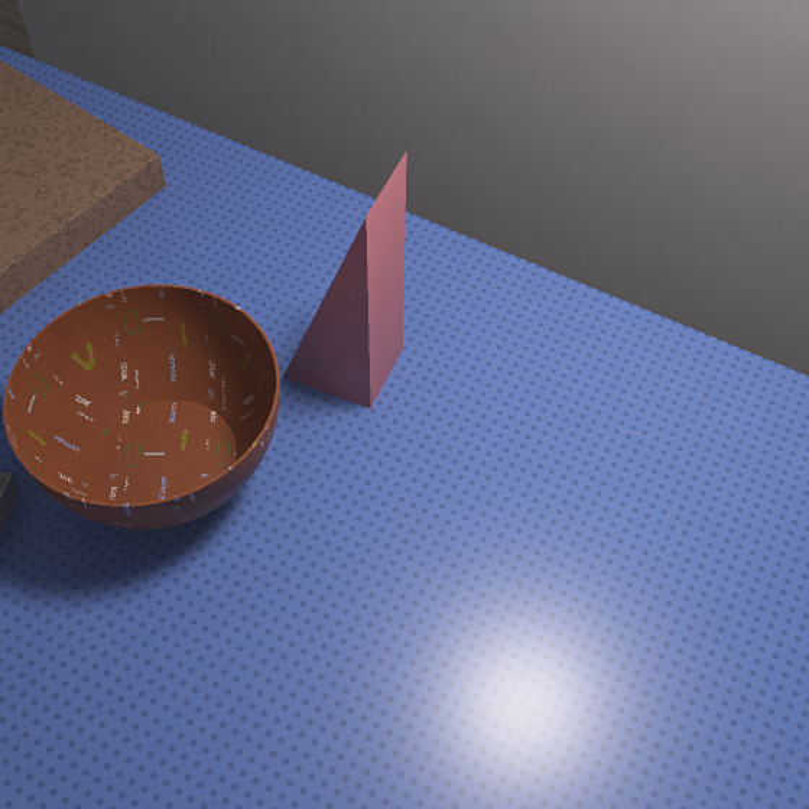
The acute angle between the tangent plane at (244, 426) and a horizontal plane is 52°.
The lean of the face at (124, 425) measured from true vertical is 89°.
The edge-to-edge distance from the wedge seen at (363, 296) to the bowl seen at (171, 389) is 31 millimeters.
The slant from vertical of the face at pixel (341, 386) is 0°.
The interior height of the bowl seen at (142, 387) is 77 millimeters.
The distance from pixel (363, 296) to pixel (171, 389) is 166 millimeters.
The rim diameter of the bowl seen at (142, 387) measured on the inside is 155 millimeters.
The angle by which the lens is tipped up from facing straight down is 35°.
